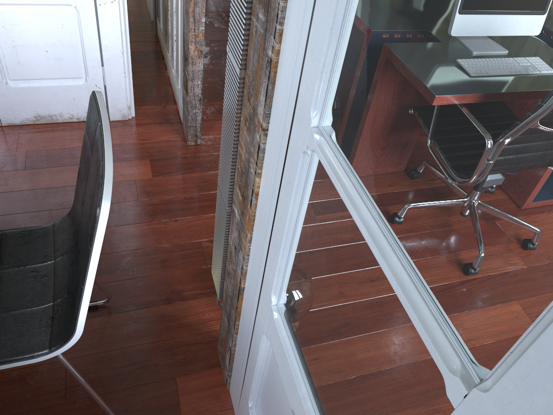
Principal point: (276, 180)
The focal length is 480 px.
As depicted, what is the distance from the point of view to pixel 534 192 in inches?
13.7

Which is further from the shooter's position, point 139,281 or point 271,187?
point 139,281

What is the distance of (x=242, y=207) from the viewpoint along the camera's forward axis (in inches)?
43.8

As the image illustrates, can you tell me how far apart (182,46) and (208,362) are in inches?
59.4

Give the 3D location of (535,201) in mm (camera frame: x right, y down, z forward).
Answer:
(188, 15, 347)

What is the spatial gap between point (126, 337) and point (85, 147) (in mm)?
789

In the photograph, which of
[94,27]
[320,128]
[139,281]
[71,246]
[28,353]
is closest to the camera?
[320,128]

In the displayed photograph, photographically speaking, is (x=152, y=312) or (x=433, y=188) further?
(x=152, y=312)

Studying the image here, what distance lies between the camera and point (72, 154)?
235 cm

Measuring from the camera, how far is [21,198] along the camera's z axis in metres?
2.09

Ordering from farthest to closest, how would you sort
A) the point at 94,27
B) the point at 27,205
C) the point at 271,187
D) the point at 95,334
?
the point at 94,27, the point at 27,205, the point at 95,334, the point at 271,187

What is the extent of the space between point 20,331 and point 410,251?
1.04m

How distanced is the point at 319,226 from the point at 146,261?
53.1 inches

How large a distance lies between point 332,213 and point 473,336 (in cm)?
29

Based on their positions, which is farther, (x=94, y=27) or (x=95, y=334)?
(x=94, y=27)

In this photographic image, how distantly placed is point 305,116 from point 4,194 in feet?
6.09

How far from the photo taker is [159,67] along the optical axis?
3.08 metres

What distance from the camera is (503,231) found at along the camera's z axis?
0.38 metres

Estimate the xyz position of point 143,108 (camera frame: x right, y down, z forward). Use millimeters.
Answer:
(-756, -408, 2715)

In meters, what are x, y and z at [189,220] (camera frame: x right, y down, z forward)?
(-0.38, 0.18, 2.12)

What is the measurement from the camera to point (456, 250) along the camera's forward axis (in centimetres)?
44

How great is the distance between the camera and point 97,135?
1058 millimetres

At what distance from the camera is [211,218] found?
215 centimetres
